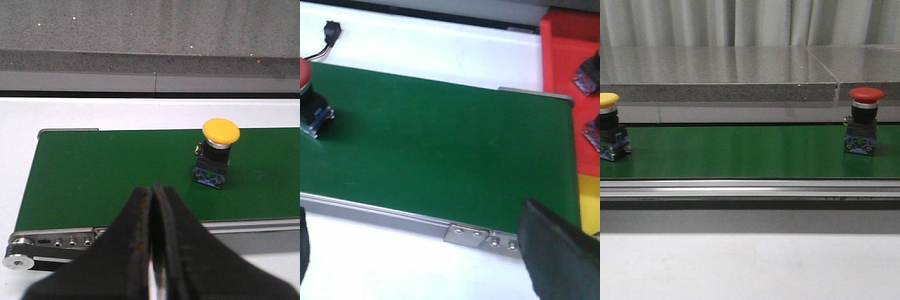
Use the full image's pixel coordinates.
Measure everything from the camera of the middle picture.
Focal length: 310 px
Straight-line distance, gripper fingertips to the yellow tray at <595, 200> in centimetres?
~30.0cm

